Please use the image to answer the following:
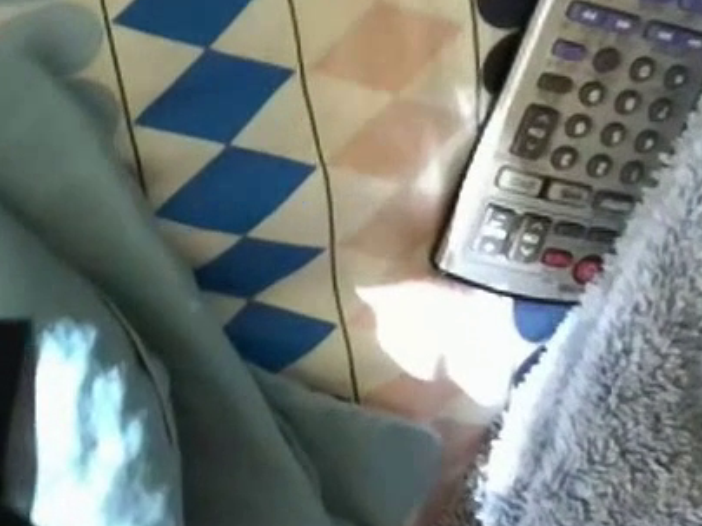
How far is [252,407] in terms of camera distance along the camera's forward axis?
0.328 metres

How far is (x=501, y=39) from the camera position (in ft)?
1.089

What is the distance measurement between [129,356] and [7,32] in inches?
3.26

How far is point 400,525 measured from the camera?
1.210 feet

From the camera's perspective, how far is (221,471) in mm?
333

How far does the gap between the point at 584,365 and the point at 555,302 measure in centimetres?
2.9

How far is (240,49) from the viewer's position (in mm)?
310

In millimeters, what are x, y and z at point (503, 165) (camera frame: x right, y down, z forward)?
(38, -26, 340)

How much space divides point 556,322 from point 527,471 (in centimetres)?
4.2

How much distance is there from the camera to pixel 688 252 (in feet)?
1.071

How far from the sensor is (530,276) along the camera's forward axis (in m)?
0.354

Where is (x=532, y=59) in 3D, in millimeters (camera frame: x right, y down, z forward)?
(44, -51, 329)

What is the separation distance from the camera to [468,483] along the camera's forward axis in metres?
0.375

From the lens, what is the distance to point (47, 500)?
0.286m

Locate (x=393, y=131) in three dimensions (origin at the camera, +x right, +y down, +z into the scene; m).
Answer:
(0.010, -0.034, 0.330)
